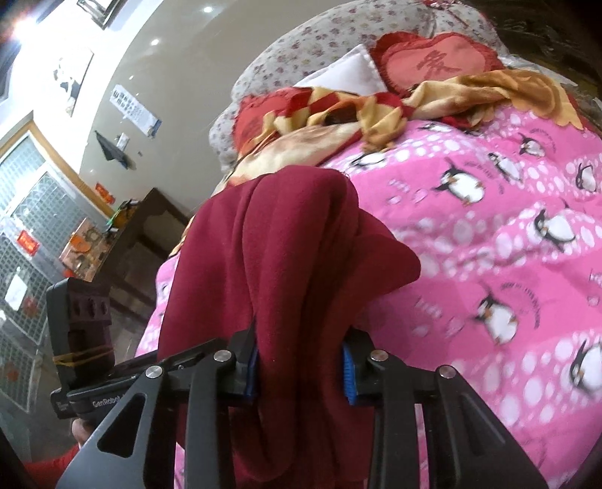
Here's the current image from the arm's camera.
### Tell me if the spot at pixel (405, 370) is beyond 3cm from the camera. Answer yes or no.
Yes.

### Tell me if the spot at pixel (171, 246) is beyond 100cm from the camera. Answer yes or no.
Yes.

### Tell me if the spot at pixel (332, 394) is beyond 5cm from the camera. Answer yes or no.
Yes.

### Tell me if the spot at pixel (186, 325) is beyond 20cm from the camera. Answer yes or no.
No.

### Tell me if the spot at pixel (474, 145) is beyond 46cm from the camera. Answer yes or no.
No.

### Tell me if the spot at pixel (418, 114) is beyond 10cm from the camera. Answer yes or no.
Yes.

